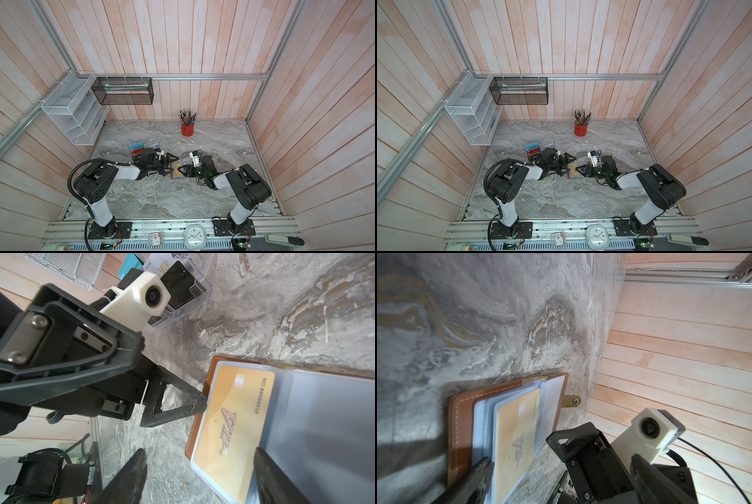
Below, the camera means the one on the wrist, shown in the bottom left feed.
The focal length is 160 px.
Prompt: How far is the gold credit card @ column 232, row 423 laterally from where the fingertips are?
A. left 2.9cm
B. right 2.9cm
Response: B

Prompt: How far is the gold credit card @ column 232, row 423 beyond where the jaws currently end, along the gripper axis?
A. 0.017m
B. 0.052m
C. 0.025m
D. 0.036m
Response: D

